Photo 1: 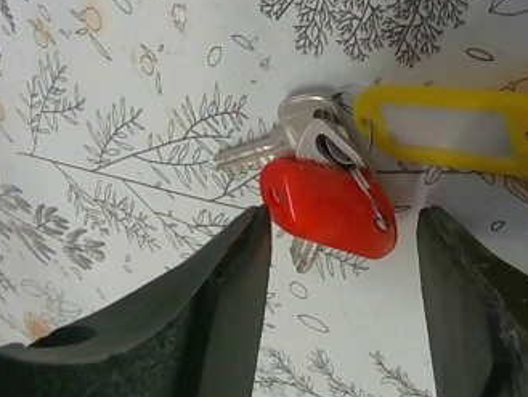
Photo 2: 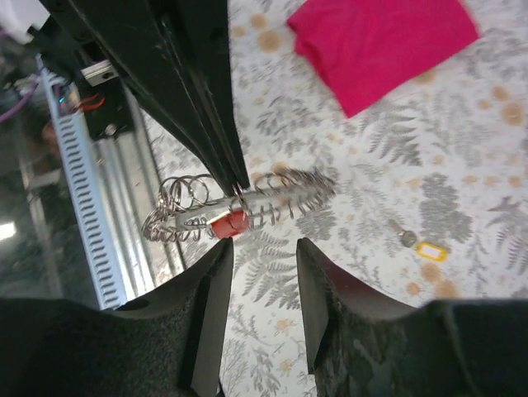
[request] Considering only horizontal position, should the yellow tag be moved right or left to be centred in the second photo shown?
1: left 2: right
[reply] 1
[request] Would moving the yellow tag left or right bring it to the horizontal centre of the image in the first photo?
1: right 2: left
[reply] 2
